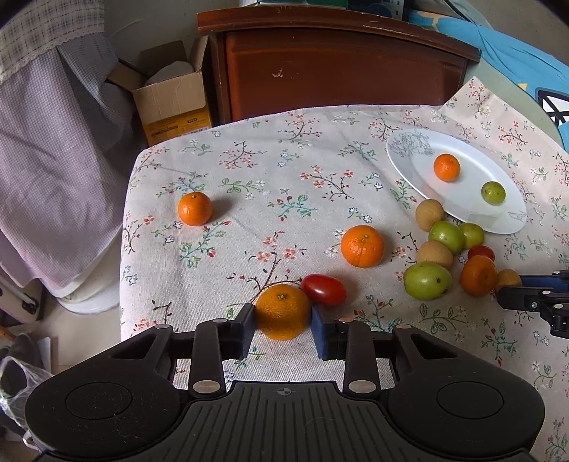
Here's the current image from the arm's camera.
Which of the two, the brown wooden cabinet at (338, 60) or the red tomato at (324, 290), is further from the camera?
the brown wooden cabinet

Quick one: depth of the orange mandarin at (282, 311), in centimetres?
13.7 centimetres

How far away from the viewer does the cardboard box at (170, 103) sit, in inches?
14.9 inches

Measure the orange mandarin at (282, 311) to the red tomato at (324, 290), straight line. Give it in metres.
0.040 metres

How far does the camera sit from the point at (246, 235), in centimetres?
21.7 centimetres

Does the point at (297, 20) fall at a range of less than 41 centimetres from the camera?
yes

